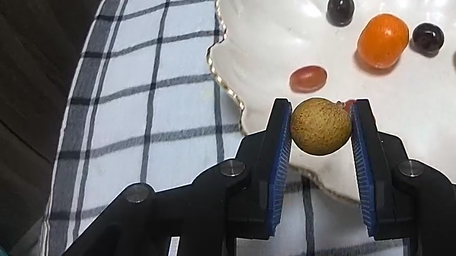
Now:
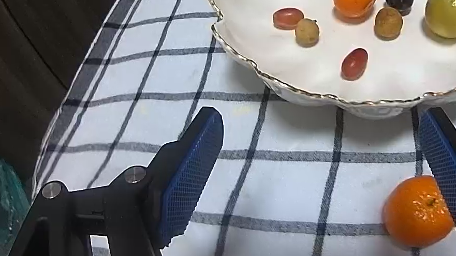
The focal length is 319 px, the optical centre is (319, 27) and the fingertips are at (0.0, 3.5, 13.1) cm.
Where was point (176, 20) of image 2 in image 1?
[160, 89]
